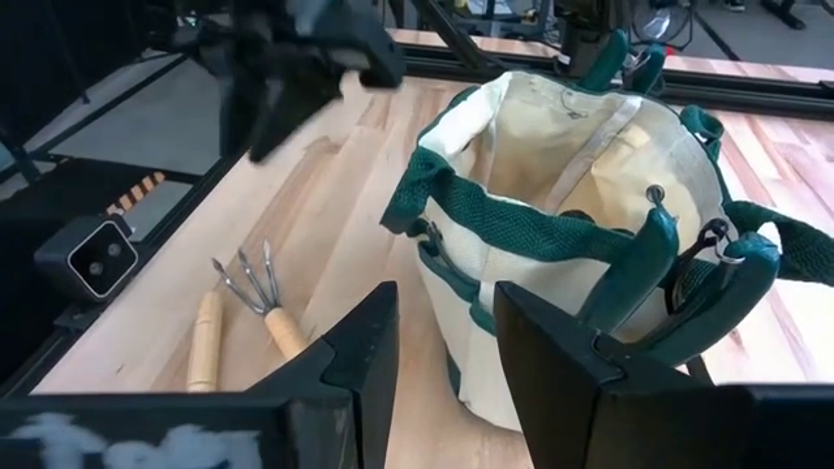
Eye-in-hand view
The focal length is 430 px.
How deep is the bag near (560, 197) relative to the fingertips, in the gripper's pointing direction?

Looks like 0.206 meters.

Give the horizontal offset in the image from the fingertips to the bag.

0.096 meters right.

